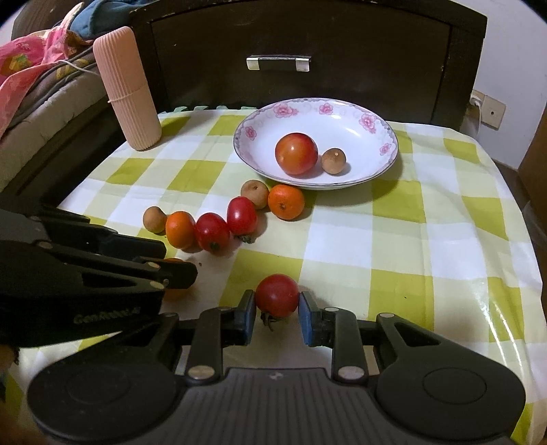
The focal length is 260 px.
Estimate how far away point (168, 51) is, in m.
0.32
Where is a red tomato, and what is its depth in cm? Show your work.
Pixel: (277, 300)
Edges: (260, 311), (295, 281)
Apparent span = sqrt((295 - 260)^2 + (311 - 281)^2) = 46 px
Real span: about 2.6 cm
Distance from the camera = focal length * real span / apparent span = 260 * 2.6 / 46 = 14.7 cm
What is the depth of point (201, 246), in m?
0.21
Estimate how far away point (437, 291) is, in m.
0.18
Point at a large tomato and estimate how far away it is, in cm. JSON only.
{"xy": [296, 153], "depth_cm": 23.8}
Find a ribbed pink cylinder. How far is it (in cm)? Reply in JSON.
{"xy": [128, 89], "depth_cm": 25.2}
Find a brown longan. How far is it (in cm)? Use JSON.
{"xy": [333, 161], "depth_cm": 24.4}
